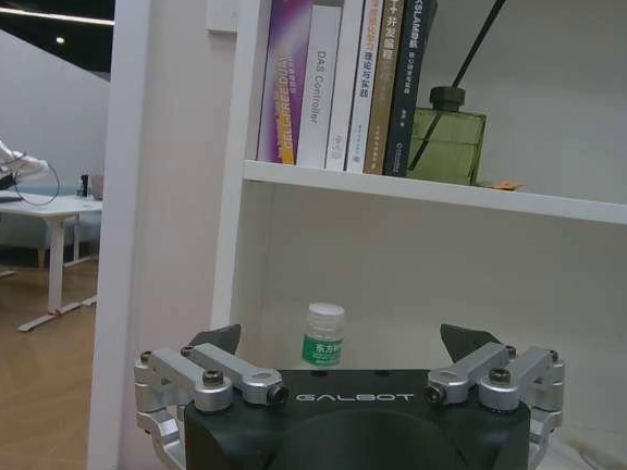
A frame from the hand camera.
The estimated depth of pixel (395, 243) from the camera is 648 millimetres.
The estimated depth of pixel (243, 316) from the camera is 508 millimetres.
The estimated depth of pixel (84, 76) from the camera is 4713 millimetres.
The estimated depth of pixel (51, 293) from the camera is 2762 millimetres.
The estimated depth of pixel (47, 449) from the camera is 1581 millimetres.
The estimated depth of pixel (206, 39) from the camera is 631 millimetres.
